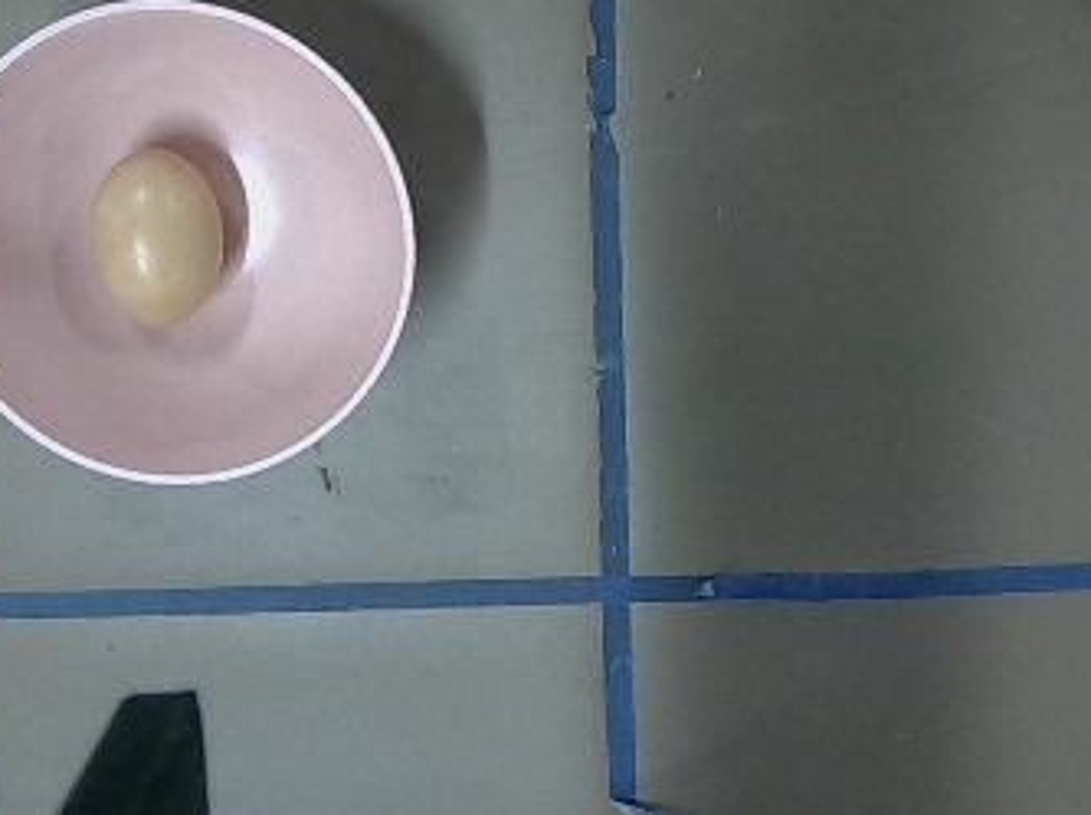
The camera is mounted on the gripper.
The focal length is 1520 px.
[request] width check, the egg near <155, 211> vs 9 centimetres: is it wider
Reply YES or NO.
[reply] NO
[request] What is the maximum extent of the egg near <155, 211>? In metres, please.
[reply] 0.057
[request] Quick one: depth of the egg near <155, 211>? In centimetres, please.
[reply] 48.7
